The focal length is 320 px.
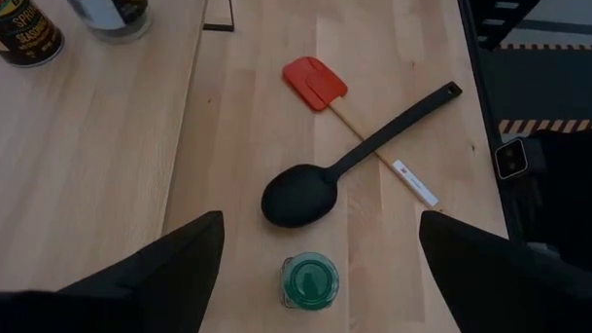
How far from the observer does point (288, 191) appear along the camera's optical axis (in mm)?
360

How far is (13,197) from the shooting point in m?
0.214

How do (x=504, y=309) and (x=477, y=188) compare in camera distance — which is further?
(x=477, y=188)

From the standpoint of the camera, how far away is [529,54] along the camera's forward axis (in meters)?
1.574

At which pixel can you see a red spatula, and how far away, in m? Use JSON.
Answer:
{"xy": [315, 83], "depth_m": 0.448}

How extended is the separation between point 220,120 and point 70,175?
217 mm

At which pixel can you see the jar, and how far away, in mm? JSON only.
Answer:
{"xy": [310, 279], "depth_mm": 248}

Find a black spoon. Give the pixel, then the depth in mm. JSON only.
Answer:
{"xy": [297, 197], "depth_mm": 360}

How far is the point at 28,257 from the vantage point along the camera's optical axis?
20.0 centimetres

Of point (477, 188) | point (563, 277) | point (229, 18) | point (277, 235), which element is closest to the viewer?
point (563, 277)

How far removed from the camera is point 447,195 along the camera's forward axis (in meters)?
0.408

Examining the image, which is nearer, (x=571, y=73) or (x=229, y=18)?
(x=229, y=18)

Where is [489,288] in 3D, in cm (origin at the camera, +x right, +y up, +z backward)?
(4.6, -2.9, -7.4)

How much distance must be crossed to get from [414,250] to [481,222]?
3.97 inches

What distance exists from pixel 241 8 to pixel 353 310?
46.6cm

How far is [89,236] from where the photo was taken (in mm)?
209

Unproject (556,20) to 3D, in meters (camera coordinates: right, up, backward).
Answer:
(1.396, 0.779, -1.689)

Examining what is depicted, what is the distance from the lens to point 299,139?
420 millimetres

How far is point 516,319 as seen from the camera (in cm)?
6.7

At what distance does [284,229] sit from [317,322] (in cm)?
10.7
